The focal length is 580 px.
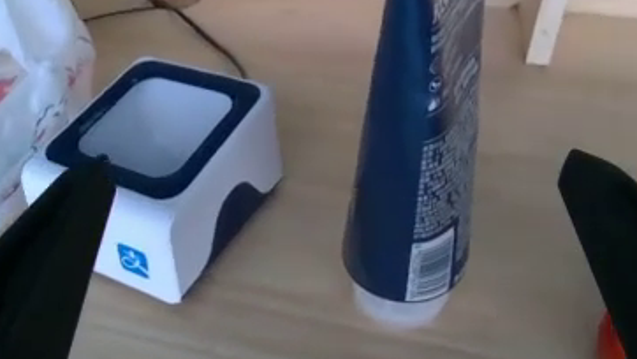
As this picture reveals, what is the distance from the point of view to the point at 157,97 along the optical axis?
1.057 feet

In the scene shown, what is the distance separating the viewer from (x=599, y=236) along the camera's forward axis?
109 millimetres

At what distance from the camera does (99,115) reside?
312mm

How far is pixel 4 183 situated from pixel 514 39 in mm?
406

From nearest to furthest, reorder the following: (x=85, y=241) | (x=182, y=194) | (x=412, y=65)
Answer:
1. (x=85, y=241)
2. (x=412, y=65)
3. (x=182, y=194)

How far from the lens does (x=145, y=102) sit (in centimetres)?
32.0

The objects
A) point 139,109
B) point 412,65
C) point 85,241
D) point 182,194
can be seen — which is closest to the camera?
point 85,241

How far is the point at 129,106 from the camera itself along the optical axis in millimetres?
319

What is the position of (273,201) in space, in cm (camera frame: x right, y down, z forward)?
(-2.8, 1.4, 35.1)

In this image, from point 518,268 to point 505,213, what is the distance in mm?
43

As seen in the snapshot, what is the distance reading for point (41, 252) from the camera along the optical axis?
89 mm

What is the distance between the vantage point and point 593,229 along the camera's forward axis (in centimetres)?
11.1

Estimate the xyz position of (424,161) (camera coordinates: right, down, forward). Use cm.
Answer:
(3.5, -0.6, 19.6)

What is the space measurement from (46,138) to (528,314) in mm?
297

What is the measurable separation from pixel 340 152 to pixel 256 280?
12.1cm

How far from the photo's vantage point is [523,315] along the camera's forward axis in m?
0.286

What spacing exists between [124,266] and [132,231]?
2.8 cm

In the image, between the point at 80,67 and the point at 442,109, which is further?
the point at 80,67

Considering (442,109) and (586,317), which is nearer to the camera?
(442,109)

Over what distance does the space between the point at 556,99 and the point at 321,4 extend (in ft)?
0.800

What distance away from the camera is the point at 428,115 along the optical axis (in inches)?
7.18

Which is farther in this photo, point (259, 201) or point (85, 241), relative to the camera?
point (259, 201)

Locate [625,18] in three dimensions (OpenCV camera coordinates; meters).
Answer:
(0.260, -0.136, 0.504)
